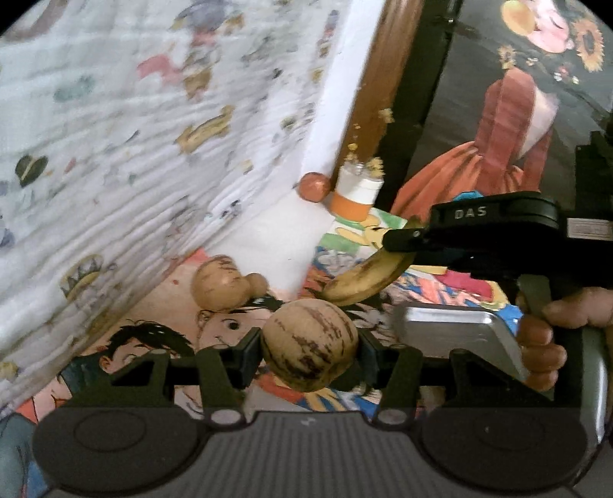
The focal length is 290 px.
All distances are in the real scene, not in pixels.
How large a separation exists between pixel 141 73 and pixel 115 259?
117 millimetres

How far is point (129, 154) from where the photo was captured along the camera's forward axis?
133 millimetres

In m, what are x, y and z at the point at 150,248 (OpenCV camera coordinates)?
(-0.121, -0.014, 0.194)

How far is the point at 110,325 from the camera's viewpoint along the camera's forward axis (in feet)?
0.60

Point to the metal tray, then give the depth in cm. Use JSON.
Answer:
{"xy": [459, 337], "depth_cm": 32.3}

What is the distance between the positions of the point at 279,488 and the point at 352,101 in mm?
625

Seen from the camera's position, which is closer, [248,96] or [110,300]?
[110,300]

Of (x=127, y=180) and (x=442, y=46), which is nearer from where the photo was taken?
(x=127, y=180)

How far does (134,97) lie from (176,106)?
38 millimetres

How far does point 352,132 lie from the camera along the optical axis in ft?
1.78

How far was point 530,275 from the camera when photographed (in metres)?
0.14

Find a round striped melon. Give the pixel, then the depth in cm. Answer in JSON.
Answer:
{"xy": [310, 344], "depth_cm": 11.8}

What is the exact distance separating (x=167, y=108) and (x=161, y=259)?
4.88 inches

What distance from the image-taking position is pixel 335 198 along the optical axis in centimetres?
53.4

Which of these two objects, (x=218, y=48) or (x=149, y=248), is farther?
(x=149, y=248)

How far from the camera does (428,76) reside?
0.60 m

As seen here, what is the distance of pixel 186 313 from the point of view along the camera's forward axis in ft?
0.80

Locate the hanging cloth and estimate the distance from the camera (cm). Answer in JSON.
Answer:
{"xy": [134, 153], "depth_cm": 13.6}

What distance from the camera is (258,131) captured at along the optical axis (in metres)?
0.30

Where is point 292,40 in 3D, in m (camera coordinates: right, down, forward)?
(-0.020, -0.271, 0.263)
